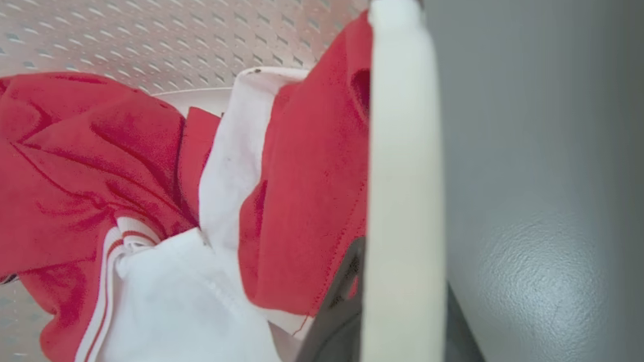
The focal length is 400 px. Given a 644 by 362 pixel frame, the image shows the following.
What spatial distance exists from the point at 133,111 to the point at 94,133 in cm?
2.2

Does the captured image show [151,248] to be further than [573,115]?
No

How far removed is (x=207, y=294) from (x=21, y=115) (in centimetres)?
12.9

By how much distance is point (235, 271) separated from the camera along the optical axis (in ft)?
0.519

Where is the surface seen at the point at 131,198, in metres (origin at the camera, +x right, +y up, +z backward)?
(-0.086, -0.009, -0.194)

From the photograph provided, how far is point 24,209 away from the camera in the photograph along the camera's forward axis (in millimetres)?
188

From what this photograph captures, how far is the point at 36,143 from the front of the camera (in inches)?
7.81

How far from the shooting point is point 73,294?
19.1 centimetres

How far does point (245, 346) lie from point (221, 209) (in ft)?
0.183

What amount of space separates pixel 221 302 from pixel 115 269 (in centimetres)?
5.2

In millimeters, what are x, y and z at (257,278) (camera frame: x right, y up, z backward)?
(-23, -35, -145)

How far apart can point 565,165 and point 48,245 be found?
0.881ft

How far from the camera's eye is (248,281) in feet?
0.493

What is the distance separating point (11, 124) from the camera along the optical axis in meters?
0.205

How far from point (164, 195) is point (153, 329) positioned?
63 mm

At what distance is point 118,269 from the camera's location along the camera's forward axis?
0.579 ft

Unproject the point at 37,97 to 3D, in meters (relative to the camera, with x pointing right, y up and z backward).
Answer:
(-0.138, 0.040, -0.214)

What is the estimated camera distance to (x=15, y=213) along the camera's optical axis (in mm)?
188

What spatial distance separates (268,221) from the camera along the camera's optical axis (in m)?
0.141
